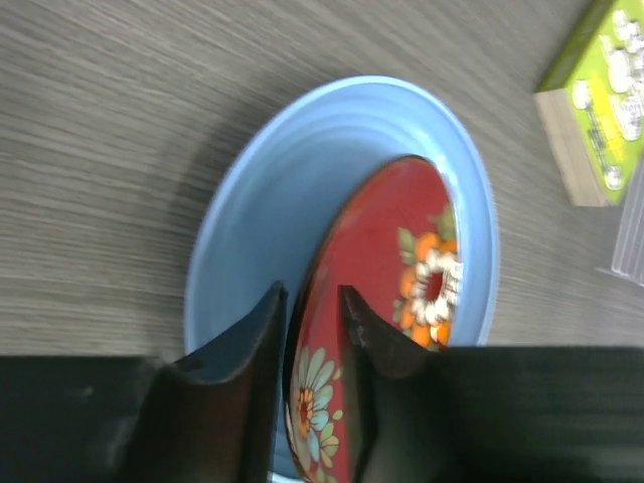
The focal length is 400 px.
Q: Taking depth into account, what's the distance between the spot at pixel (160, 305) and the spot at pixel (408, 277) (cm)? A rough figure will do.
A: 12 centimetres
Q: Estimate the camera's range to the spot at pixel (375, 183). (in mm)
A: 184 millimetres
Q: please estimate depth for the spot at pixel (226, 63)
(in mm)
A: 164 millimetres
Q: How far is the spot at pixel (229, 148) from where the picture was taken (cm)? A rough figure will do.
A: 17 centimetres
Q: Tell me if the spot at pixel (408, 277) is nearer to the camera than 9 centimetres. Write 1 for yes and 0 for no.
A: 0
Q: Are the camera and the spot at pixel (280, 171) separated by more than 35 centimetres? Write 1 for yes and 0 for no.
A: 0
